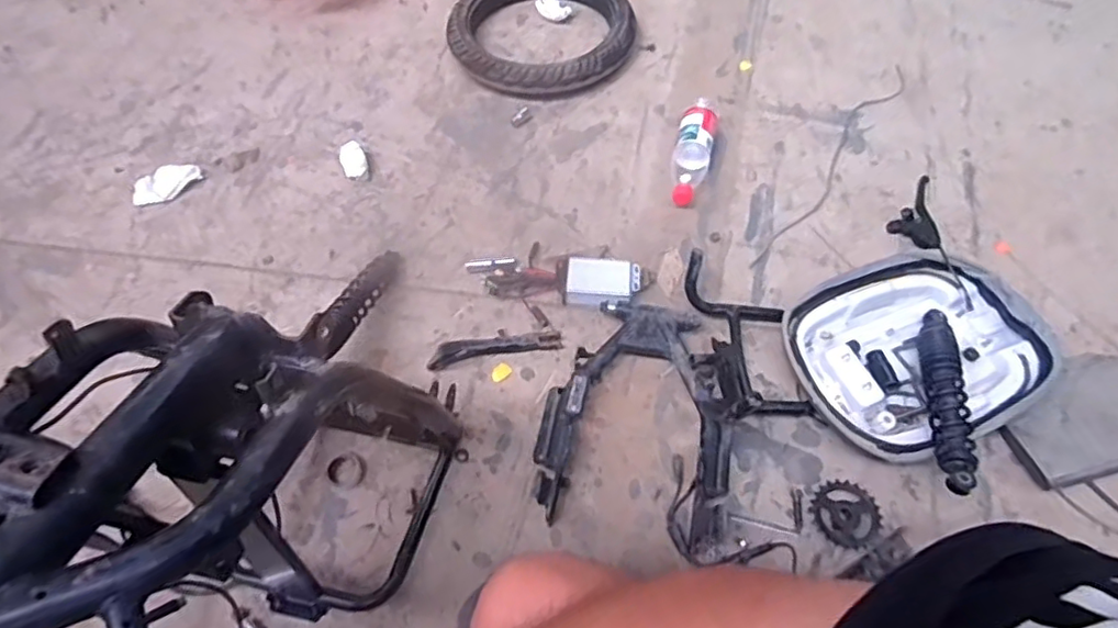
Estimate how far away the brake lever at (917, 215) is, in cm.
109.3
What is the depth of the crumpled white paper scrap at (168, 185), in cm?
117.1
